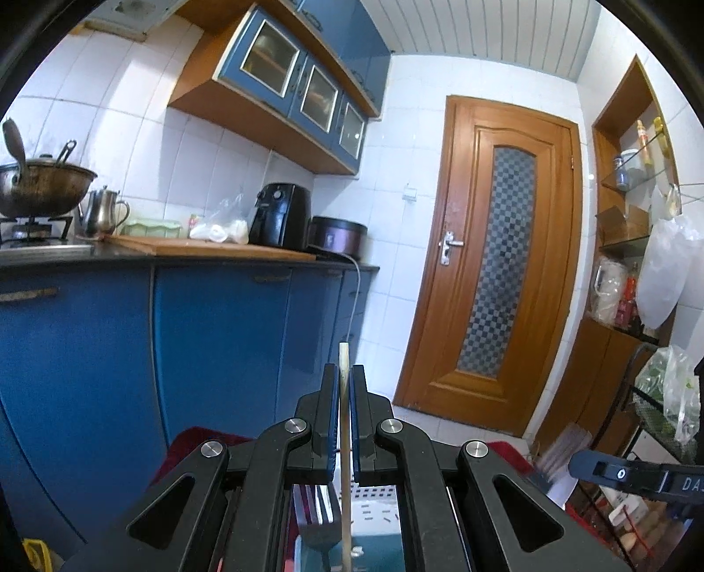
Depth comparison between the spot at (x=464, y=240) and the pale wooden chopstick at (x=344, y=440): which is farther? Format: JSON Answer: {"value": "spot at (x=464, y=240)"}
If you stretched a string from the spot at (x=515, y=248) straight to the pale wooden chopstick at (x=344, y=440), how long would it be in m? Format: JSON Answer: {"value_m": 1.456}
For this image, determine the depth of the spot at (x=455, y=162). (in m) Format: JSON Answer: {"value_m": 1.268}
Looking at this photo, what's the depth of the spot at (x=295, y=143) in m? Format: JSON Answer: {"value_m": 1.102}
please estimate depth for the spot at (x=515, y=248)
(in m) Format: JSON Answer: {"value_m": 1.210}
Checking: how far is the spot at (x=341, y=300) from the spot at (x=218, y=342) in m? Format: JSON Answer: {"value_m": 0.691}
